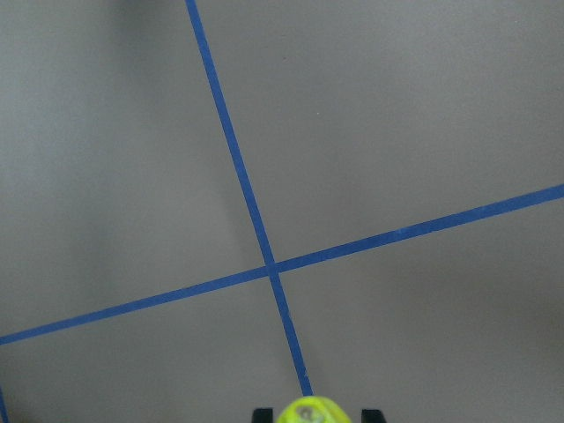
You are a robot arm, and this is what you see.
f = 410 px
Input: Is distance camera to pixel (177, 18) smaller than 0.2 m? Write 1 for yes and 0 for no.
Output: 0
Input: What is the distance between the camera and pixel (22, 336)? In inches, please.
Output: 20 in
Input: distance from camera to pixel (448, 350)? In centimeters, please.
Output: 35 cm
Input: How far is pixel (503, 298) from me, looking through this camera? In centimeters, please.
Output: 33 cm
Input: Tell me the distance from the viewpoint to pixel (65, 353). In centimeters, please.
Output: 48 cm
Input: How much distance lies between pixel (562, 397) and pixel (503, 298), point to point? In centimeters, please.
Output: 9 cm
